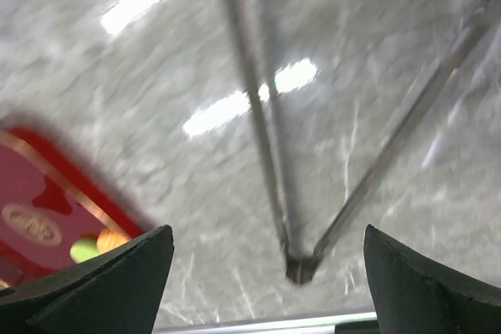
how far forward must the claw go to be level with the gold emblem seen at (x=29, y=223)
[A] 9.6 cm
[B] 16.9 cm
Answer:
A
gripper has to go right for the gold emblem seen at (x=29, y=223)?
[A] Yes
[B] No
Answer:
B
